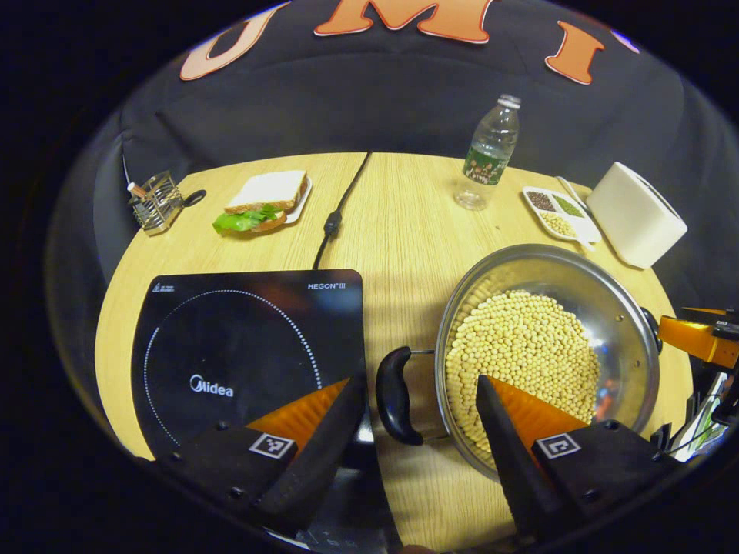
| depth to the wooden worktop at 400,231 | 31.6cm |
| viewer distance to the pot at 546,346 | 18.9cm |
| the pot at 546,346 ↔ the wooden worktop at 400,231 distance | 23.6cm |
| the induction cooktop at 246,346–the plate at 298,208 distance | 23.6cm |
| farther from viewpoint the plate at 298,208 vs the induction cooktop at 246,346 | the plate |
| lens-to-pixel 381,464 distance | 14.8cm |
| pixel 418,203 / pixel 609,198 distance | 38.5cm |
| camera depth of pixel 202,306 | 19.7cm |
